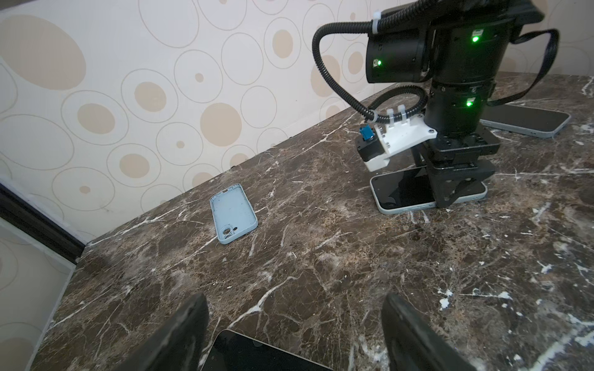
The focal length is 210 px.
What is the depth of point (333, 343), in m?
0.221
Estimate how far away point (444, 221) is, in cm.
28.8
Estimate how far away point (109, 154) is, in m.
0.467
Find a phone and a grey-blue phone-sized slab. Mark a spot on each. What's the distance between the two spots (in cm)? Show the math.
Phone: pixel (539, 122), depth ~ 36.3 cm
Grey-blue phone-sized slab: pixel (234, 215), depth ~ 41.1 cm
Offset in the image plane ~ 57.0 cm
Depth offset = 41.1 - 36.3 = 4.8 cm
Total distance = sqrt(offset in the image plane**2 + depth offset**2) = sqrt(57.0**2 + 4.8**2) = 57.2 cm
